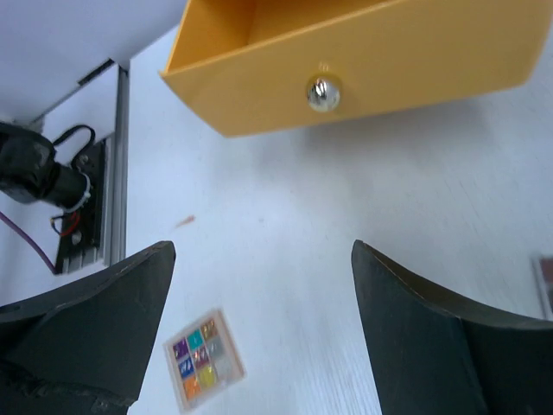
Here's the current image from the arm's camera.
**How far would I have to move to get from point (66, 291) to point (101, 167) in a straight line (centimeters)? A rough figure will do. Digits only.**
52

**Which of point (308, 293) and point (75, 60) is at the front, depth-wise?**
point (308, 293)

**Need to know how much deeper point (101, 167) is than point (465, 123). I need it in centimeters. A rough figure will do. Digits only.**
25

